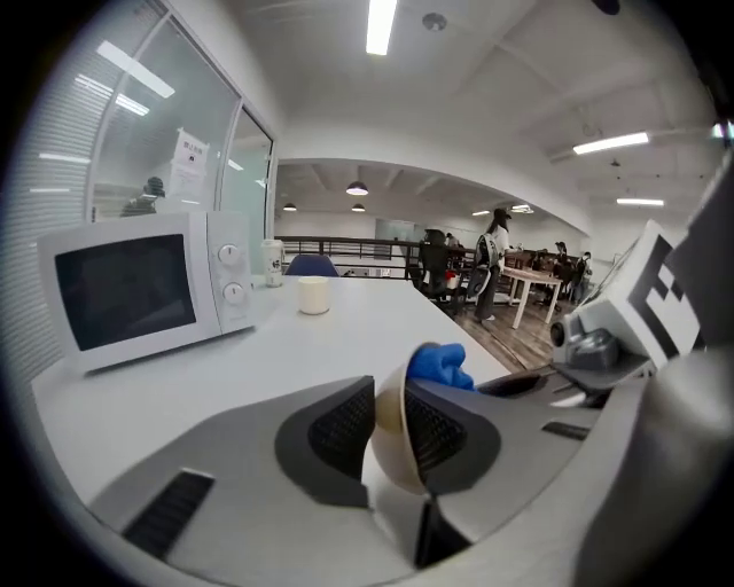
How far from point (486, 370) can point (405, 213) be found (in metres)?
4.61

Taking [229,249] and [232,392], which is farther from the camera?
[229,249]

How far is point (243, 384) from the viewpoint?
19.9cm

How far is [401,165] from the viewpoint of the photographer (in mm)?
2158

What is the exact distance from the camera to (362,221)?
4.38 meters

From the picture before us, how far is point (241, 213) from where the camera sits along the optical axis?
26.1cm

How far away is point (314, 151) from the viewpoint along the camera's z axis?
1.87 m

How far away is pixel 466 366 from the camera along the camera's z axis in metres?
0.29

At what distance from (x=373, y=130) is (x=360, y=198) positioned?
2.23 metres

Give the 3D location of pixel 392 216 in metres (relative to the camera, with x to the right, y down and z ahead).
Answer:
(0.405, -1.881, 4.290)

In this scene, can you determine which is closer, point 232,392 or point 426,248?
point 232,392

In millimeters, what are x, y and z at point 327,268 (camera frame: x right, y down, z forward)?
(-373, -146, 1259)

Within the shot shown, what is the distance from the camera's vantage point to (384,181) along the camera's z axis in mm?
3933

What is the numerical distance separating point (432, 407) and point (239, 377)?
0.957ft

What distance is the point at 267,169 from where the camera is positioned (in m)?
1.69

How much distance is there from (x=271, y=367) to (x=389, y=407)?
0.25 metres

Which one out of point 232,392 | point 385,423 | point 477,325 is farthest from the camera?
point 477,325
